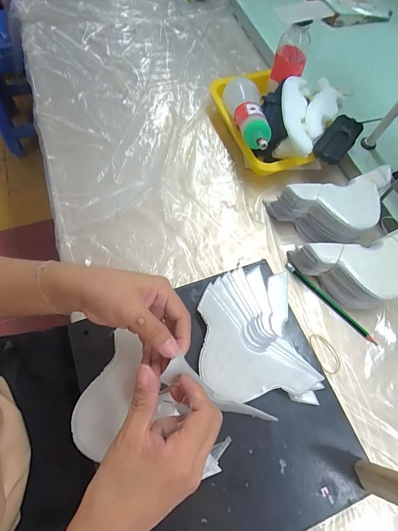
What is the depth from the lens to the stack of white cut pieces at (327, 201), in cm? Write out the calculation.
Edge pixels: (264, 204), (390, 178)
Actual size across the line of sight ≈ 21.1 cm
Size in the image = √((390 - 264)² + (204 - 178)²) = 129 px
Focal length ≈ 300 px
Distance from the camera = focal length · actual size / size in the image = 300 · 21.1 / 129 = 49.1 cm
